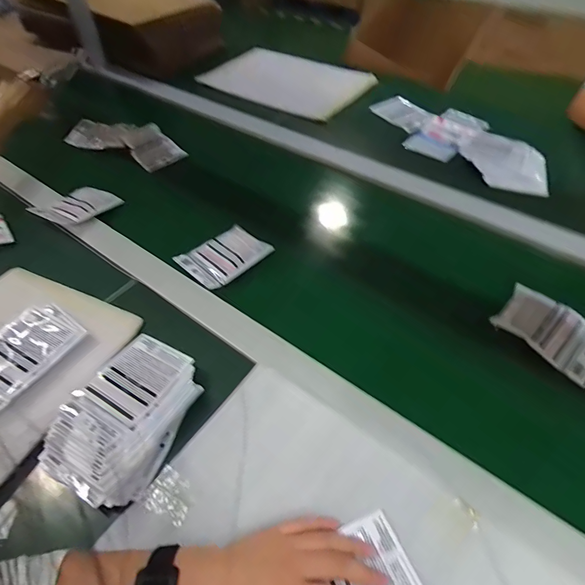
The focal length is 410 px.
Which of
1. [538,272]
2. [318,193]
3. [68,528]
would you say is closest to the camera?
[68,528]

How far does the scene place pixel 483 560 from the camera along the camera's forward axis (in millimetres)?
387

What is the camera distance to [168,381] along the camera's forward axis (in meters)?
0.496

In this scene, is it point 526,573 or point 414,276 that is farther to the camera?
point 414,276

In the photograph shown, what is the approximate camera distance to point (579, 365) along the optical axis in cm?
53.1

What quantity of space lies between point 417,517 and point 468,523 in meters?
0.048

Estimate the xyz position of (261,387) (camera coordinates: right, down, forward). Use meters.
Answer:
(-0.037, 0.115, 0.498)

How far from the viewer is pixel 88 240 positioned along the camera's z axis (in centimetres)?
71.4

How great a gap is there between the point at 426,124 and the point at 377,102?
13.4 centimetres

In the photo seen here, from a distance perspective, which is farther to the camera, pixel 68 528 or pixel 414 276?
pixel 414 276

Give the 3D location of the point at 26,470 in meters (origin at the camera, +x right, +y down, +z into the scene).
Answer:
(-0.296, 0.198, 0.456)

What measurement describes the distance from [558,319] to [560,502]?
0.351m

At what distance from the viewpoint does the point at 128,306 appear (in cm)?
60.8

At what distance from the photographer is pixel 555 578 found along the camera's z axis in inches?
14.45

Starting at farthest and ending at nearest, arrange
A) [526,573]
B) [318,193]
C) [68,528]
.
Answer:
[318,193], [68,528], [526,573]

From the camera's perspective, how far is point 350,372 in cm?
77.4

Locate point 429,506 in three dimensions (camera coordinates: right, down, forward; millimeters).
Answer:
(139, 218, 417)

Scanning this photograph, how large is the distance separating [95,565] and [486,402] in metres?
0.668

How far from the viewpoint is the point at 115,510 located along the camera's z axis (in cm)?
42.3

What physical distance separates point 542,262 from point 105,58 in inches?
45.34

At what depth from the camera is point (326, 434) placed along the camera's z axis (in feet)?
1.543

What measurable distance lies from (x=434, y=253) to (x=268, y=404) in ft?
1.407

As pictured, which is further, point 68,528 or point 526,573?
point 68,528
